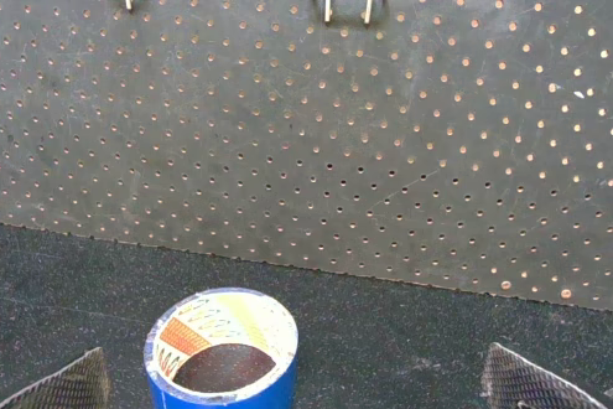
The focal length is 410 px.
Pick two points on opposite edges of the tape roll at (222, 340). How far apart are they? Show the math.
Actual size ≈ 8.0 cm
Edge pixels: (145, 366), (294, 366)
Apparent size = 294 - 145 = 149 px
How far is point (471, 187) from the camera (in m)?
0.327
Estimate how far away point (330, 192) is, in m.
0.351
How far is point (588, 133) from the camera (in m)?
0.293
